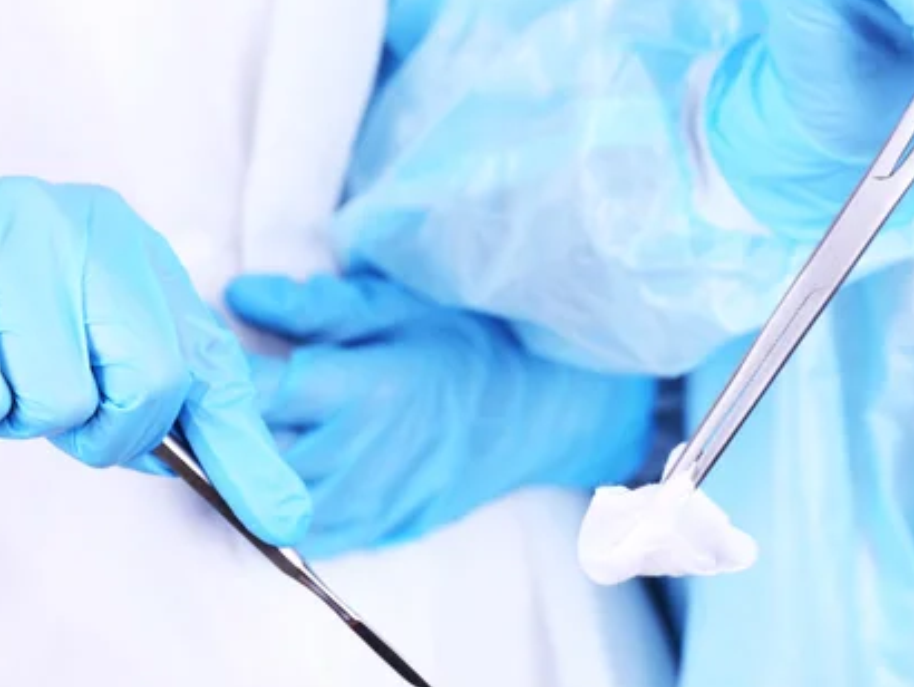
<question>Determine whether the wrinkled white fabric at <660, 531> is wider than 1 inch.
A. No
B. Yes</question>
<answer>B</answer>
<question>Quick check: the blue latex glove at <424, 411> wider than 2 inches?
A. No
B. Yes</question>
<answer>B</answer>
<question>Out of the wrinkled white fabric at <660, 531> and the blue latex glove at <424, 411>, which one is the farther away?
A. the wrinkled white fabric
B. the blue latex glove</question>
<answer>B</answer>
